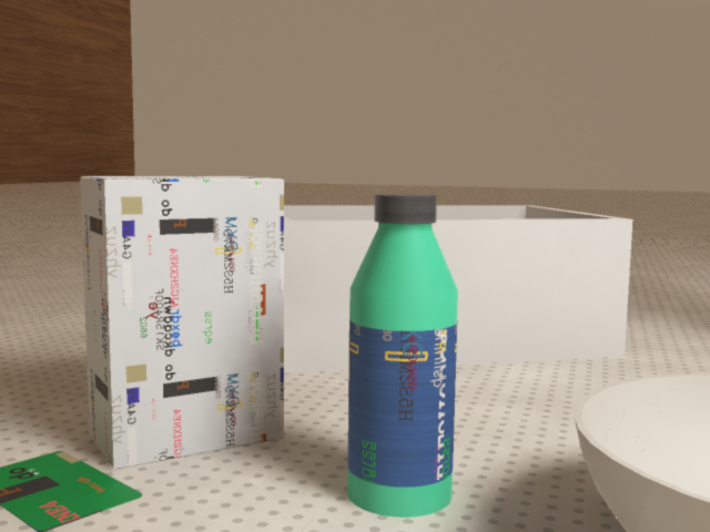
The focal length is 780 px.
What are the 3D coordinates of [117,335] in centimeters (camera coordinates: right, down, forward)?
(-12.6, 3.7, 41.1)

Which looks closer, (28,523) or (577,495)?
(28,523)

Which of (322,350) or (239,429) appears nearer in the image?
(239,429)

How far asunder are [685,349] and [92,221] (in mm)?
534

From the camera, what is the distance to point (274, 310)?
456mm

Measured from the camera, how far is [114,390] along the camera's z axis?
414 millimetres

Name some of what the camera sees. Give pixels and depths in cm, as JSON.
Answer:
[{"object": "bottle", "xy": [402, 365], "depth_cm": 35.8}, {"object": "box", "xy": [183, 314], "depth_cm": 42.8}]

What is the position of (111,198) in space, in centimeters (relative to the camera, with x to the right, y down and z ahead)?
(-12.6, -3.5, 40.1)

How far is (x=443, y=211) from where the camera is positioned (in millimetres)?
823

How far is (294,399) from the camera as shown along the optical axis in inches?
21.50

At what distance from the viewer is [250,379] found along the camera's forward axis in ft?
1.488

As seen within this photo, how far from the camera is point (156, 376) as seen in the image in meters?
0.425

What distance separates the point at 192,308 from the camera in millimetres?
430

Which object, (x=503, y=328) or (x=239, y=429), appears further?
(x=503, y=328)

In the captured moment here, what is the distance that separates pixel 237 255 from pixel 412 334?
13.1cm

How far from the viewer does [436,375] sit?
0.363 m

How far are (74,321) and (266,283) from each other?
0.417 meters

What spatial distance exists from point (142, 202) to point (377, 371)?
0.509ft
